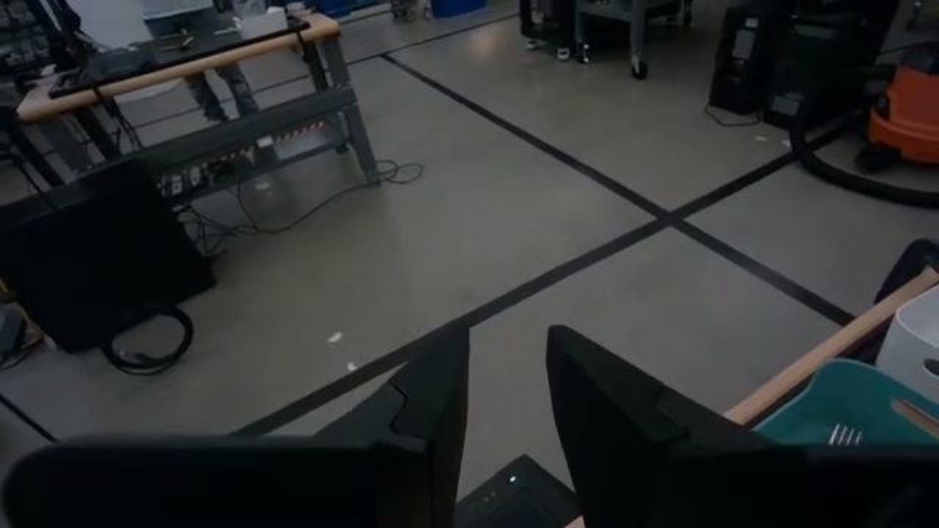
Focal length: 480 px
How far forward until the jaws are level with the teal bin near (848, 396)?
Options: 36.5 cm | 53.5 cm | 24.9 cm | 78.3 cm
24.9 cm
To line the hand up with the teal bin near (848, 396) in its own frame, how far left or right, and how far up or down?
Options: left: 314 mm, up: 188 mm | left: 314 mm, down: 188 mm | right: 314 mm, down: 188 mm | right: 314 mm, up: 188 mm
right: 314 mm, down: 188 mm
